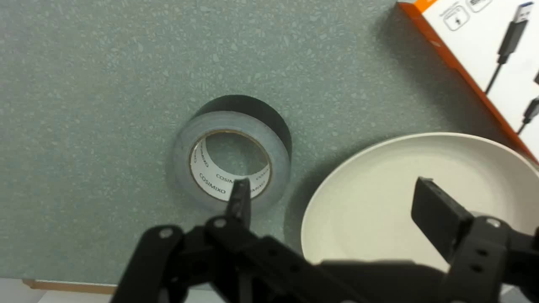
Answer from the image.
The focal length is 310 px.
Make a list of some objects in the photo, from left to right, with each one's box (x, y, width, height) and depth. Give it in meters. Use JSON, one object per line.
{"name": "gray duct tape roll", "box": [173, 95, 119, 116], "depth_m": 0.322}
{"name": "white plate", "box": [301, 133, 238, 137], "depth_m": 0.357}
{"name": "white orange box", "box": [398, 0, 141, 161], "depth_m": 0.234}

